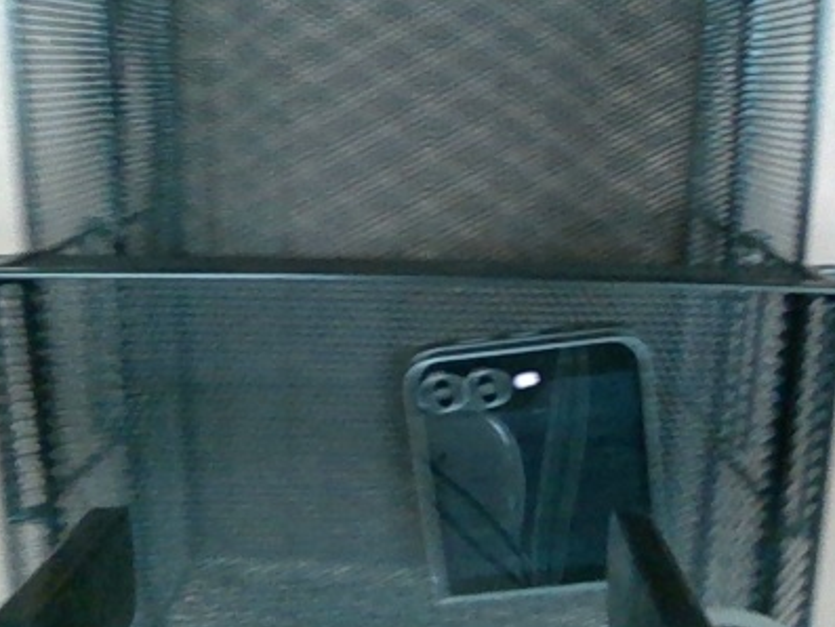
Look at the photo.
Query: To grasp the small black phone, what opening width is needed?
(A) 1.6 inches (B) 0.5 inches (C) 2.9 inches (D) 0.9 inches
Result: (C)
